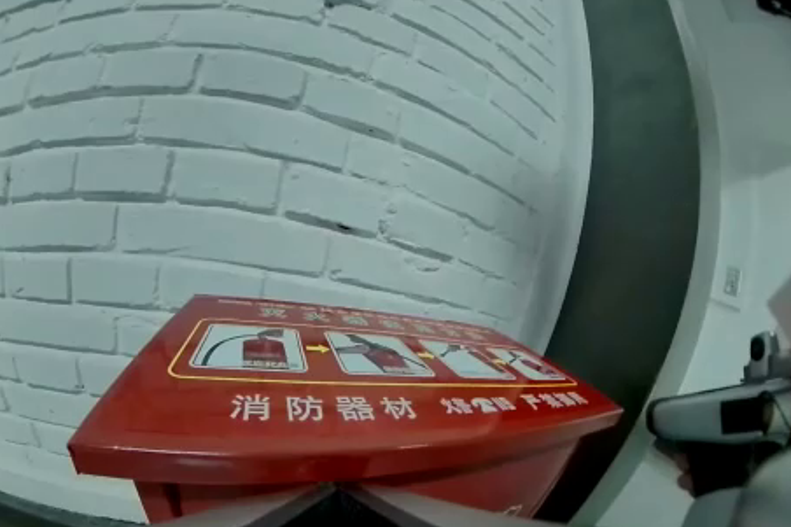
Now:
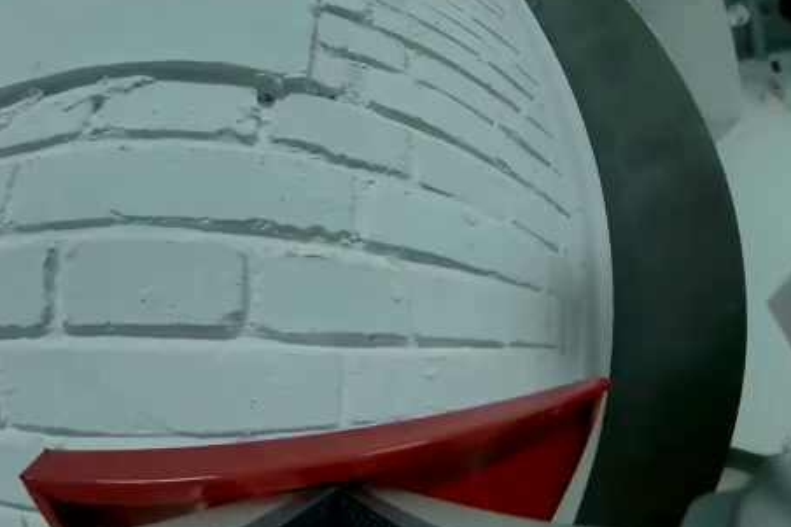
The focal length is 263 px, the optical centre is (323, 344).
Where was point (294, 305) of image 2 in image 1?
[330, 102]
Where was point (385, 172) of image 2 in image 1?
[395, 51]
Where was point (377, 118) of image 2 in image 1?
[394, 22]
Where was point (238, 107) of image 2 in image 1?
[311, 6]
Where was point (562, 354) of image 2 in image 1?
[530, 215]
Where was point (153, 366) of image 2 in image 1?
[249, 115]
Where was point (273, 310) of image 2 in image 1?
[319, 102]
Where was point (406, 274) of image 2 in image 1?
[399, 104]
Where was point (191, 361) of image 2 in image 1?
[270, 117]
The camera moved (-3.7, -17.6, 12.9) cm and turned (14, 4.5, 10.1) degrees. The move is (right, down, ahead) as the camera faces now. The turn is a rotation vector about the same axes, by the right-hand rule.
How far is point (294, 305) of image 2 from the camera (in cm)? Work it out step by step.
In image 1: (330, 102)
Lens distortion: too large to triangulate
Depth by eye ≈ 15.8 cm
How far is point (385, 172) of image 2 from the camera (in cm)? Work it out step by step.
In image 1: (395, 51)
Lens distortion: too large to triangulate
Depth by eye ≈ 17.1 cm
